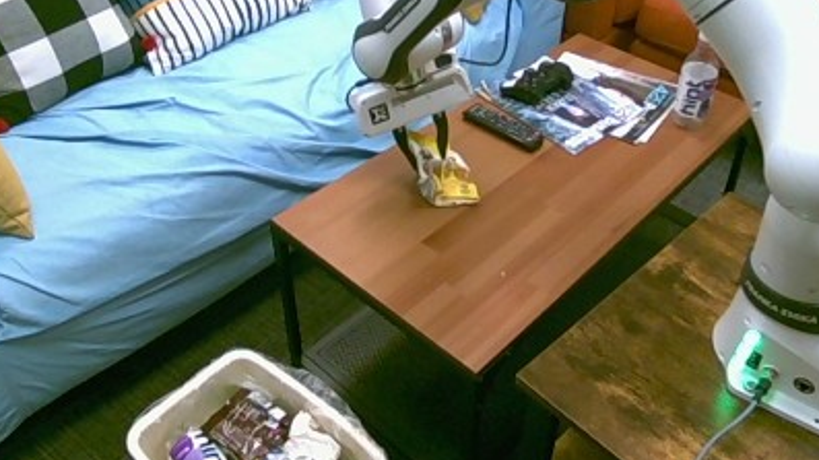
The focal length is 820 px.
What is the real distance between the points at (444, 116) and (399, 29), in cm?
30.2
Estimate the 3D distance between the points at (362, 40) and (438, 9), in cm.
15.2
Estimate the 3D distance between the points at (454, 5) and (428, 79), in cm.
30.6
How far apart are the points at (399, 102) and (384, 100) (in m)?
0.025
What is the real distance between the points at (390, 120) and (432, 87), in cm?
8.6
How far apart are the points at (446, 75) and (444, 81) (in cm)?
1.2
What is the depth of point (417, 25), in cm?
108.2
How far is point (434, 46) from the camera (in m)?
1.183
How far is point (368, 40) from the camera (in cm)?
114.5
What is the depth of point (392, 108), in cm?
133.3
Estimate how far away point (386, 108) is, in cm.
133.0
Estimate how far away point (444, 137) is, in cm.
139.2
